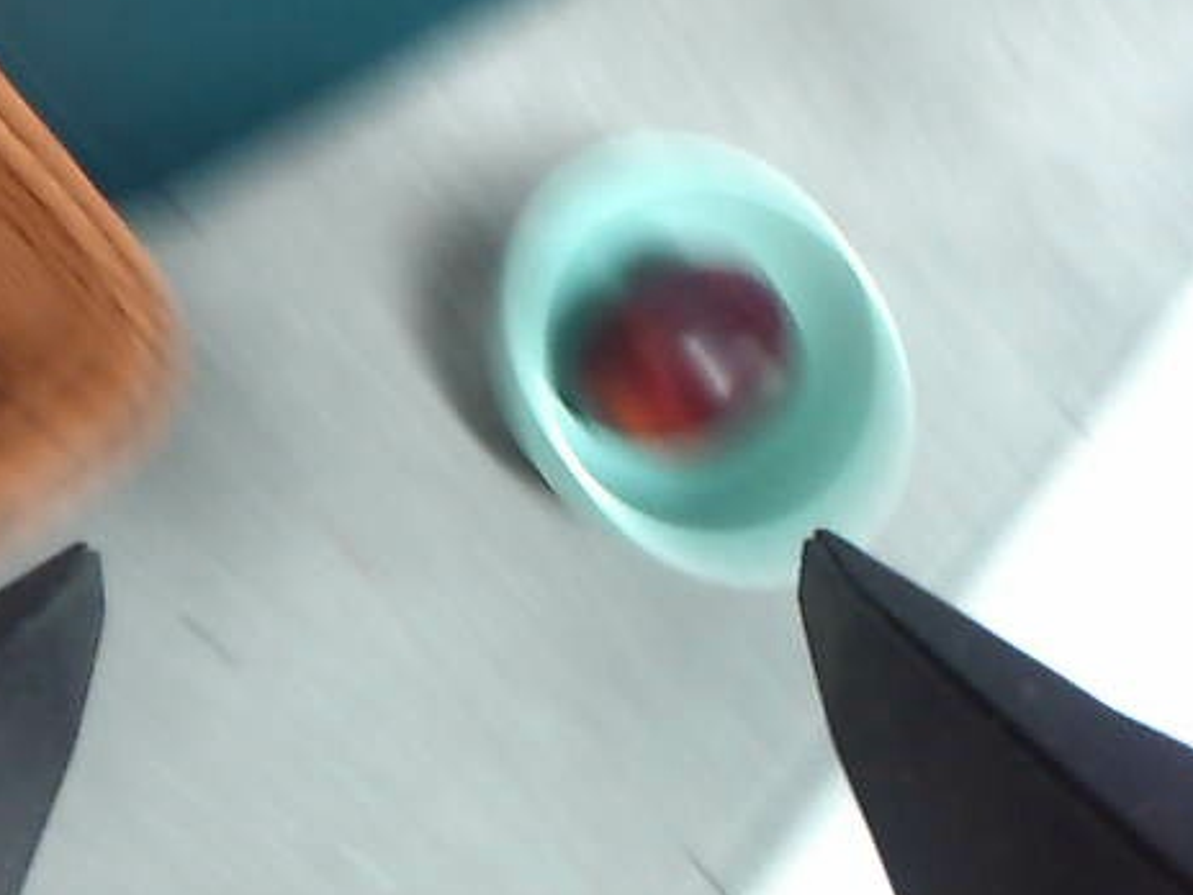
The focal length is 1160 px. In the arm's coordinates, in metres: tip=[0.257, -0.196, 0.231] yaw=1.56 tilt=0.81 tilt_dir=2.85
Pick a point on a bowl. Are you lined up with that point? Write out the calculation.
Bowl: at (731, 513)
Spot straight below the gripper: (238, 712)
Error right in the picture ≈ 0.138 m
Error up in the picture ≈ 0.056 m
Picture right, in the arm's axes = (cos(yaw), sin(yaw)) = (cos(1.56), sin(1.56)) = (0.011, 1.000)
Picture up, in the arm's axes = (-sin(yaw), cos(yaw)) = (-1.000, 0.011)
Move = error right * picture right + error up * picture up = 0.138 * (0.011, 1.000) + 0.056 * (-1.000, 0.011) = (-0.054, 0.139) m
New position = tip + move = (0.257, -0.196) + (-0.054, 0.139) = (0.203, -0.057) m
Distance to move = sqrt((-0.054)^2 + 0.139^2) = 0.149 m
Lined up (within 0.02 m)? 0.149 >= 0.02, so no
